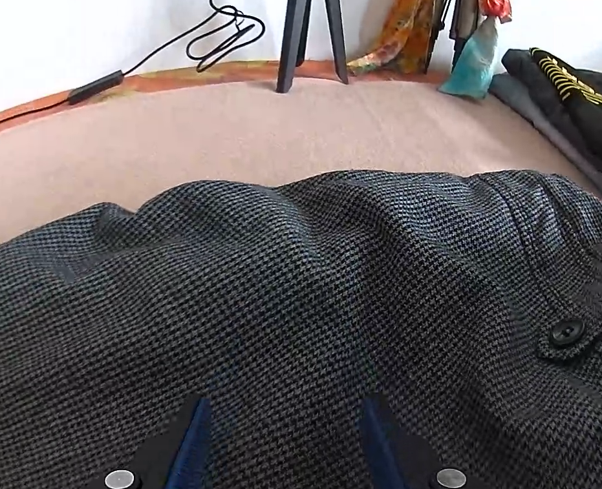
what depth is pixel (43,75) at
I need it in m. 0.392m
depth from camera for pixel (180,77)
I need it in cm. 40.1cm
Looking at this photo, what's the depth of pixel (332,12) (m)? 0.350m
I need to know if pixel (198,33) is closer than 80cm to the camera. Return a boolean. true
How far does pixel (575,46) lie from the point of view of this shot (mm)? 477mm
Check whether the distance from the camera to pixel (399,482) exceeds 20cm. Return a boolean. false
